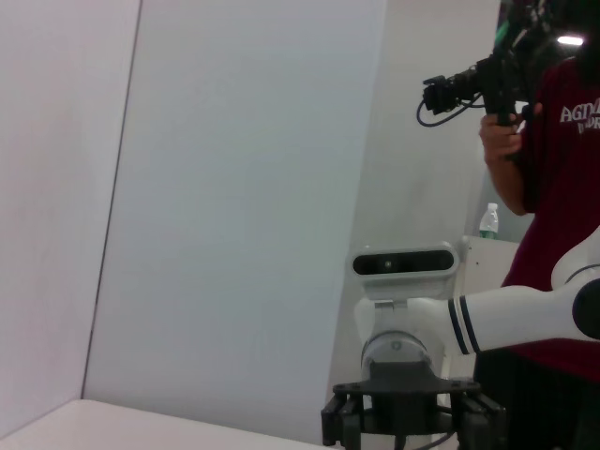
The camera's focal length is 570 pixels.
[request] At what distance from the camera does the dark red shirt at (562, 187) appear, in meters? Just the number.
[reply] 1.065
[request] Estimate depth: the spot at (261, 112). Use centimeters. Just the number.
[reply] 92.3
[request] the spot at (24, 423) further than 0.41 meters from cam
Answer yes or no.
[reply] Yes.
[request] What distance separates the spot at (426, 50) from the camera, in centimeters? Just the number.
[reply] 181.3
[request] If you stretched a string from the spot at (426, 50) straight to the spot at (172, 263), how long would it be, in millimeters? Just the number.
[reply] 1235
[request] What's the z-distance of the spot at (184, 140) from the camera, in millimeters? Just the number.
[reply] 929
